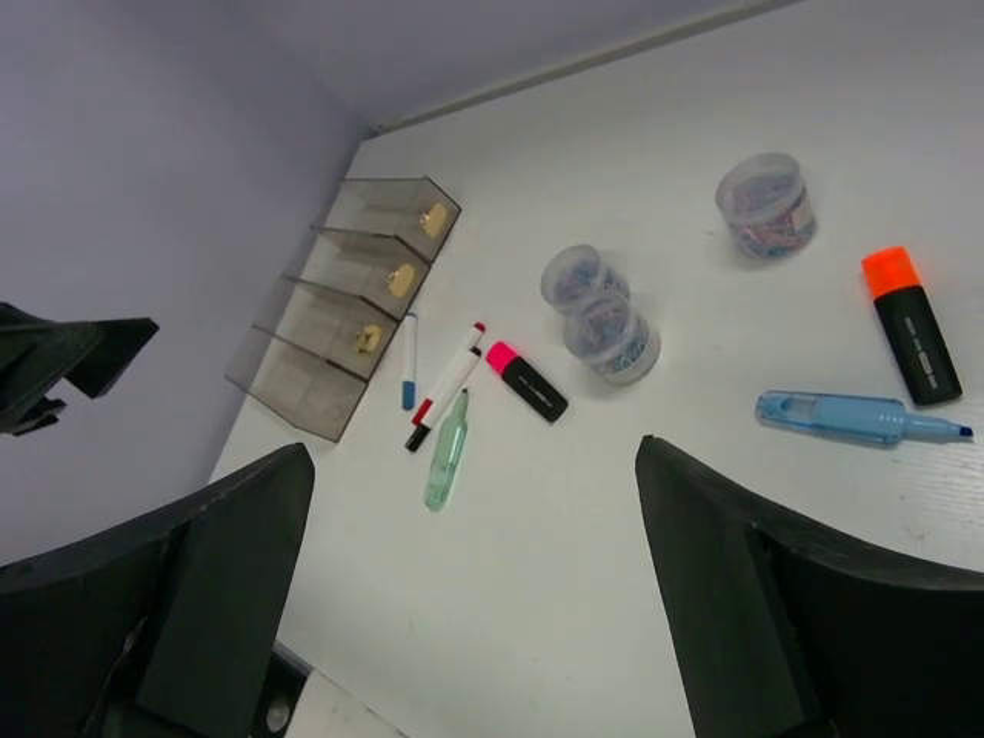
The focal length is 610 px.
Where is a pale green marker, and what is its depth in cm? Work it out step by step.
Pixel: (452, 434)
Endpoints: (433, 511), (463, 389)
Apparent size = sqrt((463 - 433)^2 + (511 - 389)^2) = 126 px
Actual size ≈ 11.9 cm
Distance from the camera = focal length * actual size / apparent size = 610 * 11.9 / 126 = 57.6 cm
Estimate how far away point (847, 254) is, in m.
0.415
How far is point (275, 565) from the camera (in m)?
0.124
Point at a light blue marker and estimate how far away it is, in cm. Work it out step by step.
Pixel: (835, 415)
Endpoints: (862, 441), (866, 397)
Apparent size = sqrt((866 - 862)^2 + (441 - 397)^2) = 44 px
Actual size ≈ 2.7 cm
Distance from the camera = focal length * actual size / apparent size = 610 * 2.7 / 44 = 37.4 cm
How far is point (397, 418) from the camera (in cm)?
64.3
